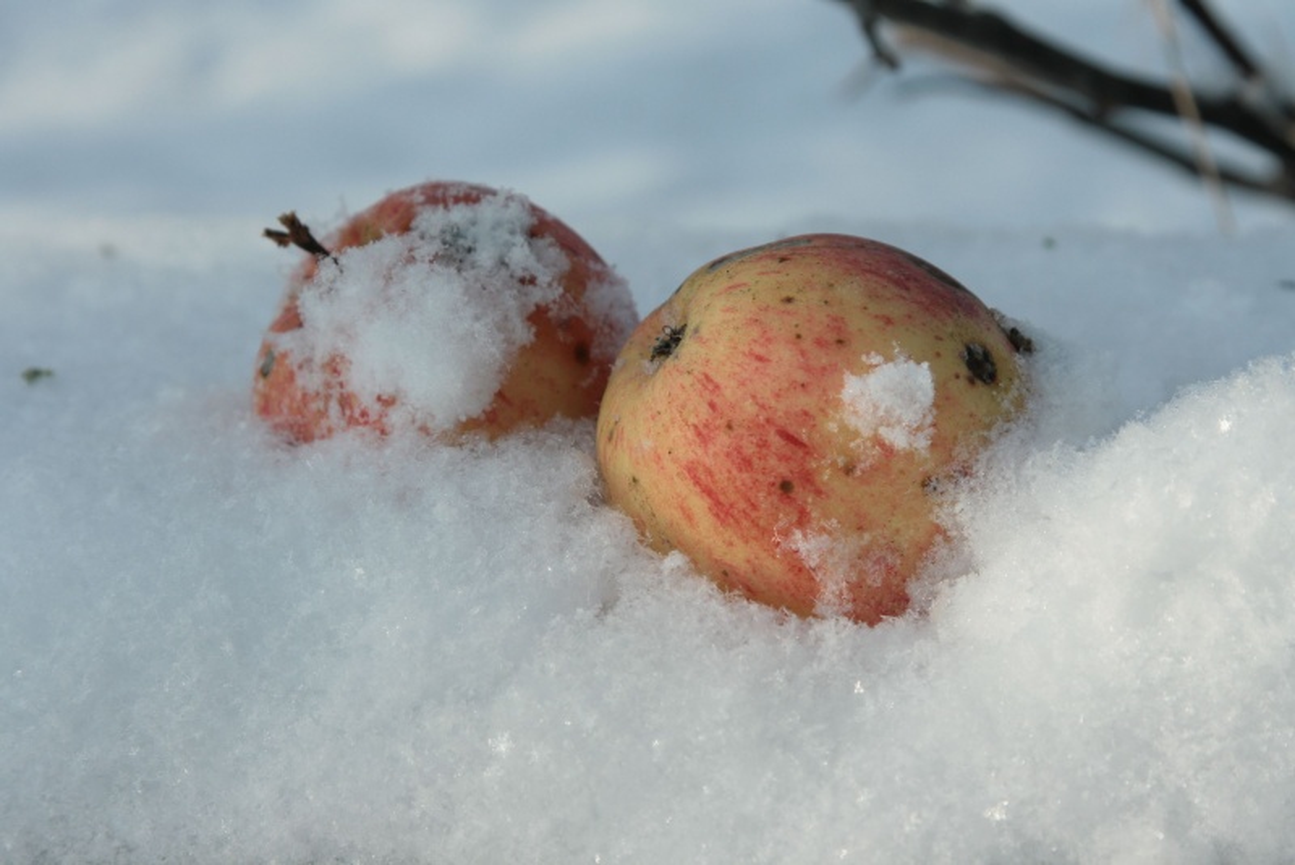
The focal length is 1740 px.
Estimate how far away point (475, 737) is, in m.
0.263
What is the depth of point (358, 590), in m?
0.285
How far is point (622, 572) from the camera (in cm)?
29.0
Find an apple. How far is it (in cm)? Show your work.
Position in the image: (808, 420)
Edges: (614, 504), (1015, 329)
Span in pixels = √((1015 − 614)² + (504 − 329)²) = 438 px
Actual span ≈ 7.0 cm
Distance = focal length × actual span ÷ span in pixels = 1740 × 7.0 ÷ 438 = 27.8 cm
